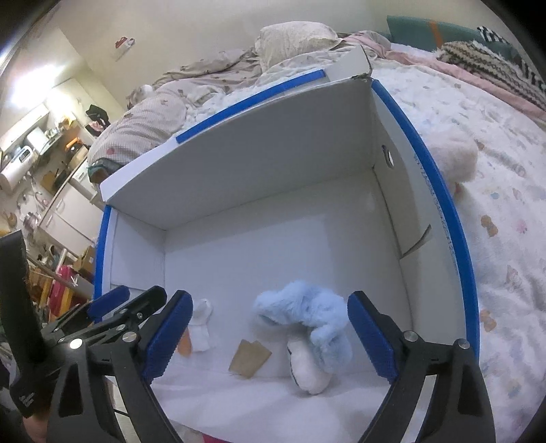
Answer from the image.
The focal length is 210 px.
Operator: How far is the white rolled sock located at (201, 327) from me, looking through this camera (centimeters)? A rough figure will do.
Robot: 23
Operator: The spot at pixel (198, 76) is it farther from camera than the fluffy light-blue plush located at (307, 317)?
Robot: Yes.
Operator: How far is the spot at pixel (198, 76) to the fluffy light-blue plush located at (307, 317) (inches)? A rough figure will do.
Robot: 60
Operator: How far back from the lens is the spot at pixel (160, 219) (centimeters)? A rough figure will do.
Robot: 28
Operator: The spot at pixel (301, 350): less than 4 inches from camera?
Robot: No.
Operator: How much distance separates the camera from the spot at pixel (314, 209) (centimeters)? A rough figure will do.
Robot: 23
